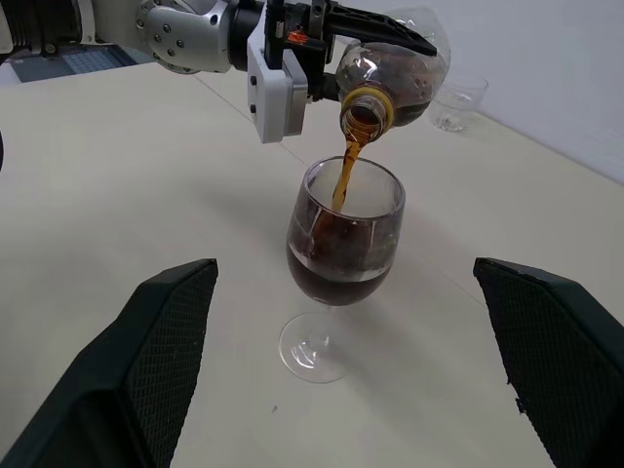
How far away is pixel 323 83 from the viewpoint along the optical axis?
269 millimetres

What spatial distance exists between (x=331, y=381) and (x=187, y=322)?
10.29 inches

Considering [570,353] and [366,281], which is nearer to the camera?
[570,353]

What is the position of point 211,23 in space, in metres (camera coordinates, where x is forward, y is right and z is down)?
(0.248, -0.061, -0.136)

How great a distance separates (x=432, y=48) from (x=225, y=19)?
13.3 centimetres

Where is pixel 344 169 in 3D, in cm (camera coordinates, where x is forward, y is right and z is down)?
(23.2, 2.4, -3.9)

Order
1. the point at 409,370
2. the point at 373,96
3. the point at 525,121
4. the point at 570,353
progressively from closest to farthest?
1. the point at 570,353
2. the point at 373,96
3. the point at 409,370
4. the point at 525,121

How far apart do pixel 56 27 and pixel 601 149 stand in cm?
70.5

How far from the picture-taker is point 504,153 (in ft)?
1.990

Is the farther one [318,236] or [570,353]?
[318,236]

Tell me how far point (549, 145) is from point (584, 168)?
0.209 feet

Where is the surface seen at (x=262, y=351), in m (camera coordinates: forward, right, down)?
(0.328, -0.036, 0.100)

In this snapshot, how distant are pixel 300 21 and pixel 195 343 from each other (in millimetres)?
224

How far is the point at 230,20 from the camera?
253mm

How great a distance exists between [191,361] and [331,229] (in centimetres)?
13.7

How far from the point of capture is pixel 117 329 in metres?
0.067

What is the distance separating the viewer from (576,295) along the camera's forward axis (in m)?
0.071

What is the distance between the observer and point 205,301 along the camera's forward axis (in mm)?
94

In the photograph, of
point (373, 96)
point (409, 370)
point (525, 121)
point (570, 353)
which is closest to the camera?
point (570, 353)

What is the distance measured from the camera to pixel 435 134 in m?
0.623

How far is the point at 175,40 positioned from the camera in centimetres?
26.3

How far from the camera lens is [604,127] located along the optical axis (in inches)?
22.49

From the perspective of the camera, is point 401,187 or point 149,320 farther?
point 401,187
